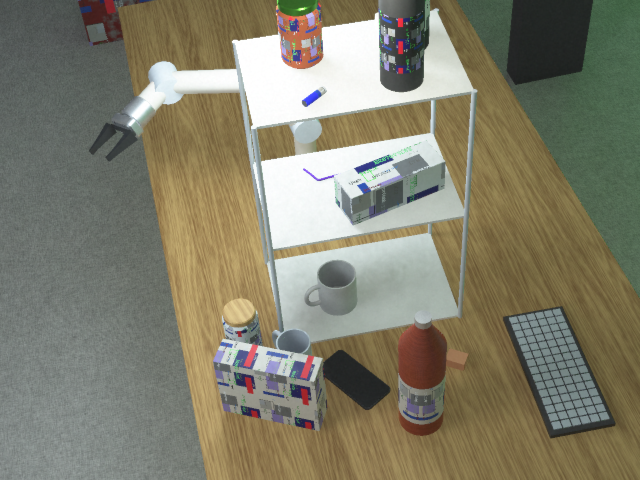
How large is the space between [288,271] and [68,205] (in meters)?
1.435

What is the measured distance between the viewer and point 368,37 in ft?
6.107

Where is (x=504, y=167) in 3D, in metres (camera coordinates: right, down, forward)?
(0.451, -0.177, 2.488)

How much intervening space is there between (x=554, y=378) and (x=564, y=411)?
3.16 inches

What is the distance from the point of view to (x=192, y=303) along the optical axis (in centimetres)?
224.6

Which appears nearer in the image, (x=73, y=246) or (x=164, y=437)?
(x=164, y=437)

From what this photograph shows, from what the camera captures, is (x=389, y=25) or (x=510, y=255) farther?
(x=510, y=255)

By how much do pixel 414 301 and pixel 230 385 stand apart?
0.470 meters

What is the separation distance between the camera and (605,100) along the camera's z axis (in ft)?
12.096

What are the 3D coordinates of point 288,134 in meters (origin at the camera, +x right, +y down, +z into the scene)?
(-0.081, -0.272, 2.621)

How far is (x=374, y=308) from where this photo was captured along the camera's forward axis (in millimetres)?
2198

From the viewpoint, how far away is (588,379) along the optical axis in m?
2.026

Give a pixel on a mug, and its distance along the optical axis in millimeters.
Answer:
(335, 297), 2147 millimeters

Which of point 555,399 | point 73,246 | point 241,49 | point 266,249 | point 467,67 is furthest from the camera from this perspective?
point 73,246

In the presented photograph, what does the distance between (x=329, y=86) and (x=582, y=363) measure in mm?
781

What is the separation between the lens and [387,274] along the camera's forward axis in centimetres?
226.3

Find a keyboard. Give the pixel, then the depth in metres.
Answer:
(558, 372), 2.041 metres

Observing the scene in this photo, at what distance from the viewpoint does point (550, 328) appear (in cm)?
212.3

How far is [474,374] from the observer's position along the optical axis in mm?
2071
